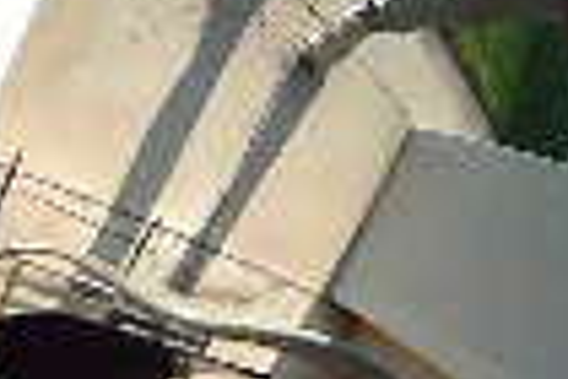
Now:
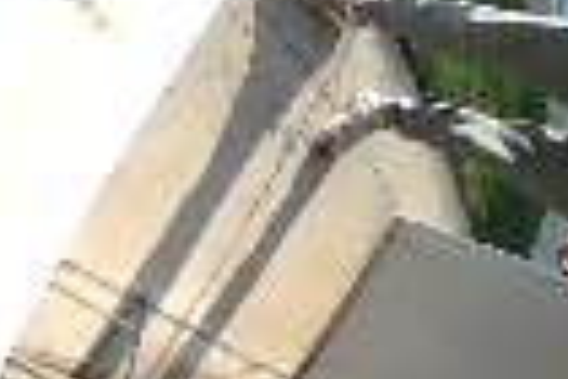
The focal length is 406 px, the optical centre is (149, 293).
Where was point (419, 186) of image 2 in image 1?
[430, 99]
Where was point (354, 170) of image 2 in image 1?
[351, 84]
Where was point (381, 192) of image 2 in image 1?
[389, 108]
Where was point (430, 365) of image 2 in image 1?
[452, 269]
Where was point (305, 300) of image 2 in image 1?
[322, 215]
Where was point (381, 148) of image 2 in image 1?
[379, 62]
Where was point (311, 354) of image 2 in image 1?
[336, 270]
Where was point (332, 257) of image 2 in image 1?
[345, 171]
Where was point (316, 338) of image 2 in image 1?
[339, 254]
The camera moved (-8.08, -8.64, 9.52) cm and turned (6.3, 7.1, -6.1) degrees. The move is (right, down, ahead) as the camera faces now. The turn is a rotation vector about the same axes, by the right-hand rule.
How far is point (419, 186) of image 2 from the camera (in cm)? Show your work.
Match in image 1: (430, 99)
Lens distortion: too large to triangulate
Depth by eye: about 145.9 cm
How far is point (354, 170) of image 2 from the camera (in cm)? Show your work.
Match in image 1: (351, 84)
Lens distortion: too large to triangulate
Depth by eye: about 122.8 cm
